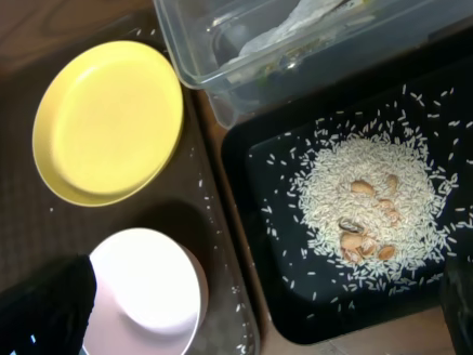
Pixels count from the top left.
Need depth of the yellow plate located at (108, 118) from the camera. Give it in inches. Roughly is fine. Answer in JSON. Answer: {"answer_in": 15}
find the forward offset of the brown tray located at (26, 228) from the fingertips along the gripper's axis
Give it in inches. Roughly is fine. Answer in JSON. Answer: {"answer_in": 10}
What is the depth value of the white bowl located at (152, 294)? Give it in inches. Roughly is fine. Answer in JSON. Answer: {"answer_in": 13}
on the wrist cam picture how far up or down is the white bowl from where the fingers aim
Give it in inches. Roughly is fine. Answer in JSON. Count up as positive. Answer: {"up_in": -7}
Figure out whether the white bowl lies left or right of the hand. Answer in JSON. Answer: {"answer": "left"}
